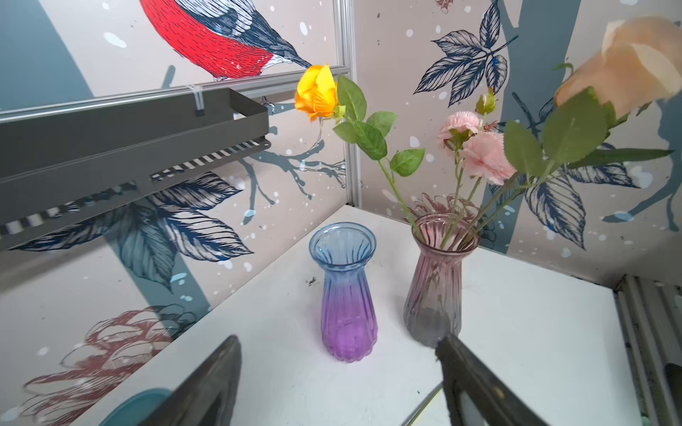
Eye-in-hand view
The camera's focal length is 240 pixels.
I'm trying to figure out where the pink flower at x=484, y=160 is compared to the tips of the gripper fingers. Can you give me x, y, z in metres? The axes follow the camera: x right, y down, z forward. (0.194, -0.109, 0.226)
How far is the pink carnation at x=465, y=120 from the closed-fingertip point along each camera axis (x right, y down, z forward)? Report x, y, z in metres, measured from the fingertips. (0.204, -0.182, 0.292)
